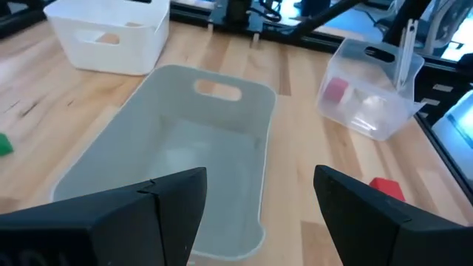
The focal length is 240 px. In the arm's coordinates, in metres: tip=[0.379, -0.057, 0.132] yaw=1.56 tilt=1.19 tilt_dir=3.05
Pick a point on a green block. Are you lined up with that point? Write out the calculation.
Green block: pixel (5, 145)
Going straight down, the gripper lands: below the picture
Gap right in the picture ≈ -0.235 m
Gap up in the picture ≈ 0.109 m
Picture right, in the arm's axes = (cos(yaw), sin(yaw)) = (cos(1.56), sin(1.56)) = (0.011, 1.000)
Picture up, in the arm's axes = (-sin(yaw), cos(yaw)) = (-1.000, 0.011)
Move = gap right · picture right + gap up · picture up = -0.235 · (0.011, 1.000) + 0.109 · (-1.000, 0.011) = (-0.112, -0.234) m
Goal = tip + move = (0.379, -0.057) + (-0.112, -0.234) = (0.267, -0.291) m
Distance to move = √((-0.112)² + (-0.234)²) = 0.259 m
Lined up (within 0.02 m)? 0.259 ≥ 0.02, so no
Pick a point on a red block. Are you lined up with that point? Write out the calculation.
Red block: pixel (386, 185)
Going straight down, the gripper lands: below the picture
Gap right in the picture ≈ 0.194 m
Gap up in the picture ≈ 0.104 m
Picture right, in the arm's axes = (cos(yaw), sin(yaw)) = (cos(1.56), sin(1.56)) = (0.011, 1.000)
Picture up, in the arm's axes = (-sin(yaw), cos(yaw)) = (-1.000, 0.011)
Move = gap right · picture right + gap up · picture up = 0.194 · (0.011, 1.000) + 0.104 · (-1.000, 0.011) = (-0.102, 0.195) m
Goal = tip + move = (0.379, -0.057) + (-0.102, 0.195) = (0.277, 0.138) m
Distance to move = √((-0.102)² + 0.195²) = 0.220 m
Lined up (within 0.02 m)? 0.220 ≥ 0.02, so no
